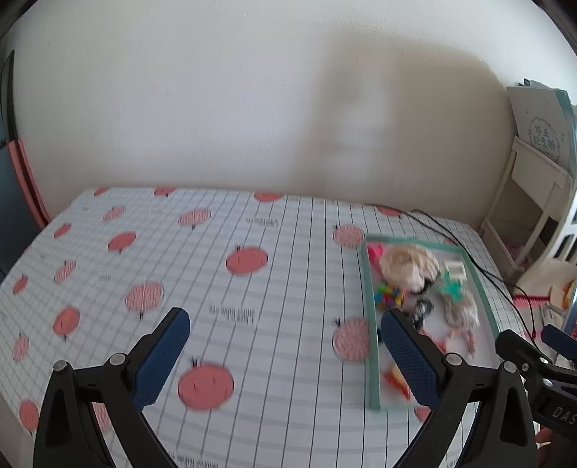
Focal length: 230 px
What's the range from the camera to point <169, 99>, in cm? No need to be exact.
49 cm
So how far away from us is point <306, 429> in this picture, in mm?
183 mm
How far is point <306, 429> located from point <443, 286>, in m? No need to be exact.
0.29 m
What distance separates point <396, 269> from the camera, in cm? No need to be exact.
31 cm
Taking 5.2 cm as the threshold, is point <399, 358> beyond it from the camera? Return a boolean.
True
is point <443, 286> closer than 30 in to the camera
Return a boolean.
True
